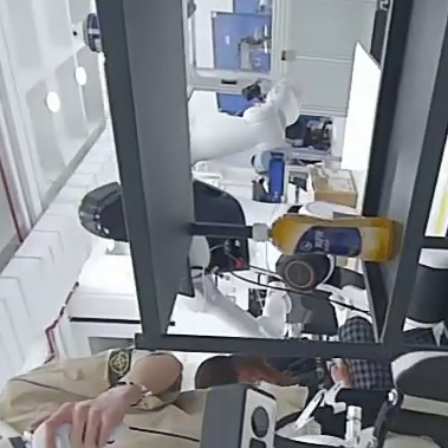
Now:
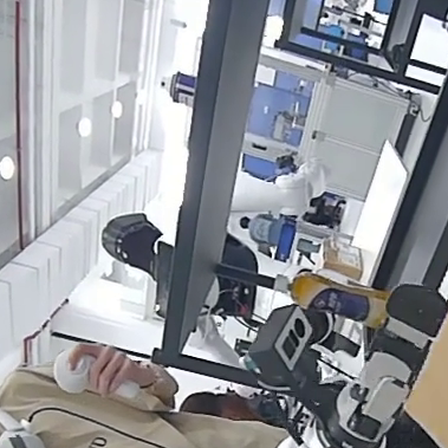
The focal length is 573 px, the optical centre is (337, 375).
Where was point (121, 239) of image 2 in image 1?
[98, 214]
